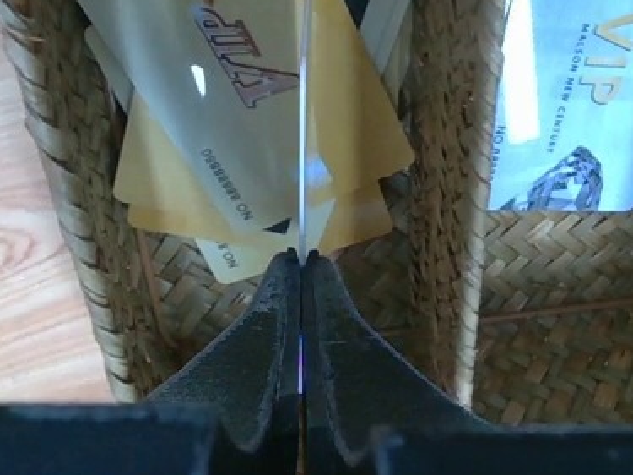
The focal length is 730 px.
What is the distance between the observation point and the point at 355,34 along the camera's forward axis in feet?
0.56

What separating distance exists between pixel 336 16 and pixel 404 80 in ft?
0.11

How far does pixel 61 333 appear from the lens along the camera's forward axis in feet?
0.78

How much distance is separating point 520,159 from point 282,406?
14.9 centimetres

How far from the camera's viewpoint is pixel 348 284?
0.771 ft

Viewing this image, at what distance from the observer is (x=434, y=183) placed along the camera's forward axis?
0.591 ft

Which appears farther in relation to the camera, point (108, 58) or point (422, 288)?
point (422, 288)

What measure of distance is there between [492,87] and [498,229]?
0.10m

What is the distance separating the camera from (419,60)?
0.18 m

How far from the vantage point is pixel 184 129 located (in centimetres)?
18.2

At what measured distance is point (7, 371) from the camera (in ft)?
0.81

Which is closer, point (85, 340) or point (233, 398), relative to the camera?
point (233, 398)

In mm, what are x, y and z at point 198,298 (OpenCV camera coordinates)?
(-37, 19, 231)

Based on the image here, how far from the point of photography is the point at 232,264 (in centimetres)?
21.3

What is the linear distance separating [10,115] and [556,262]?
0.17 metres

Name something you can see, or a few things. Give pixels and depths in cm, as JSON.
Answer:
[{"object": "single credit card", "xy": [304, 107], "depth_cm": 17.6}]

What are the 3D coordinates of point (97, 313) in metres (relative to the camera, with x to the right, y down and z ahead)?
(-0.046, 0.016, 0.153)
